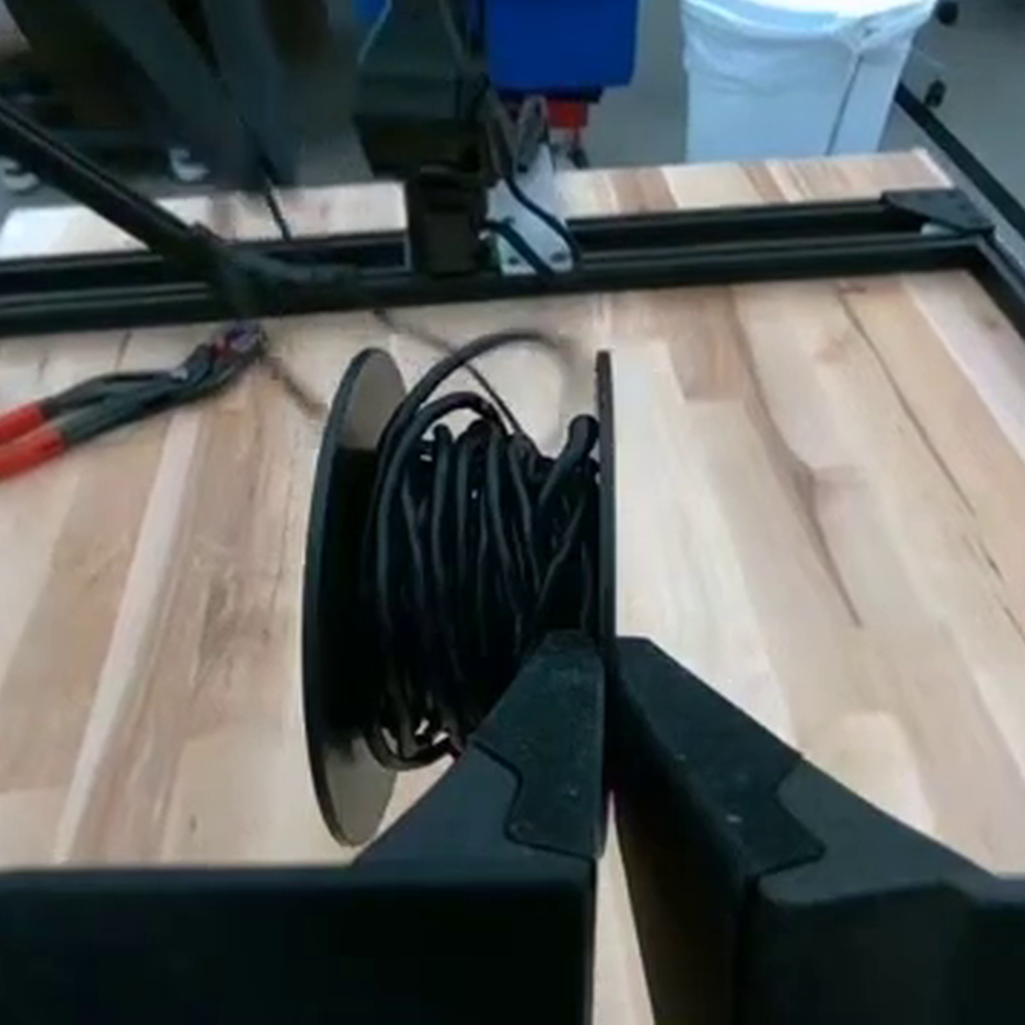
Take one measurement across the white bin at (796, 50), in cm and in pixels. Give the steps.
Actual span ≈ 37.6 cm
Edges: (689, 74), (899, 74)
Span in the image = 899 − 689 = 210 px
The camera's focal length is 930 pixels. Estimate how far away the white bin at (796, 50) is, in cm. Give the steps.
Distance = focal length × actual span / span in the image = 930 × 37.6 / 210 = 166.5 cm
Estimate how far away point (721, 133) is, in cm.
170.5
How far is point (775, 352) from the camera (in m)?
0.59
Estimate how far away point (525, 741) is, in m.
0.07
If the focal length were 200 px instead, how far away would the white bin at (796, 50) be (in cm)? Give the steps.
Distance = focal length × actual span / span in the image = 200 × 37.6 / 210 = 35.8 cm
